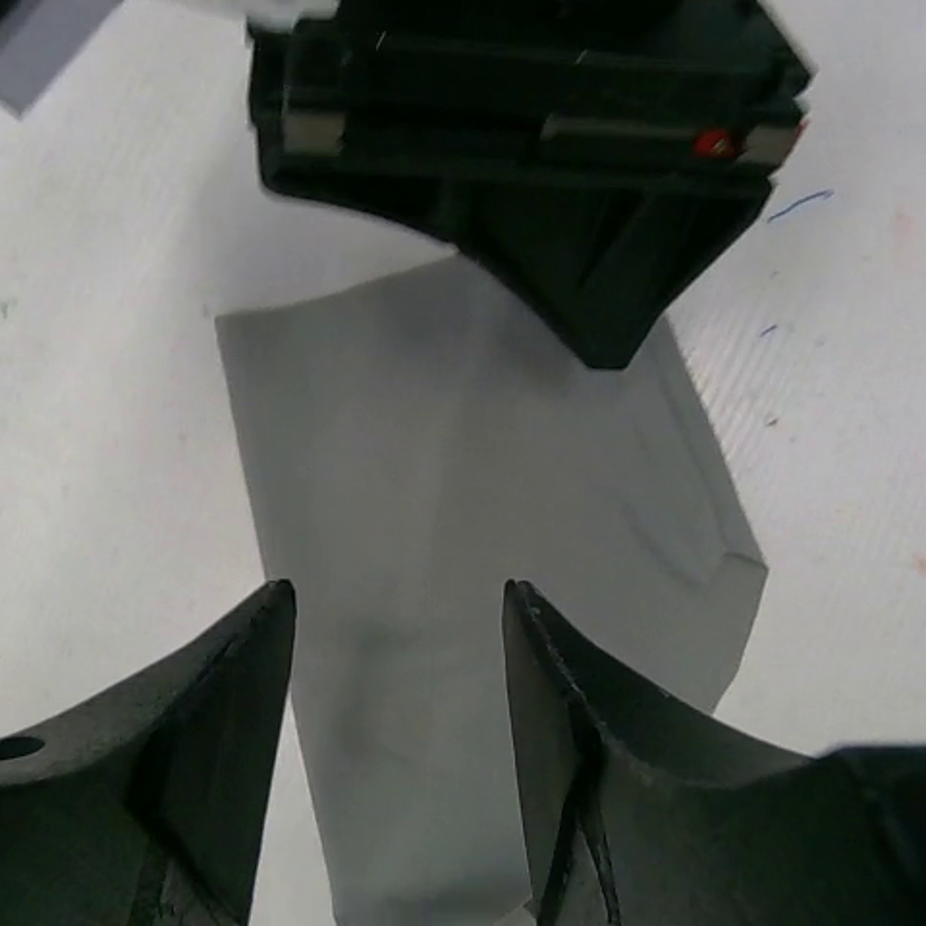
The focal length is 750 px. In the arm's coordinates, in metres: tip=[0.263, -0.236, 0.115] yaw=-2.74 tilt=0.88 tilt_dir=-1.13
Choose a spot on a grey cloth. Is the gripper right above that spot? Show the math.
Grey cloth: at (436, 454)
Where the gripper would land: (428, 552)
Error right in the picture ≈ 0.002 m
Error up in the picture ≈ 0.034 m
Picture right, in the arm's axes = (cos(yaw), sin(yaw)) = (cos(-2.74), sin(-2.74)) = (-0.920, -0.391)
Picture up, in the arm's axes = (-sin(yaw), cos(yaw)) = (0.391, -0.920)
Move = error right * picture right + error up * picture up = 0.002 * (-0.920, -0.391) + 0.034 * (0.391, -0.920) = (0.011, -0.032) m
Goal = tip + move = (0.263, -0.236) + (0.011, -0.032) = (0.274, -0.268) m
Distance to move = sqrt(0.011^2 + (-0.032)^2) = 0.034 m
Lined up (within 0.02 m)? 0.034 >= 0.02, so no
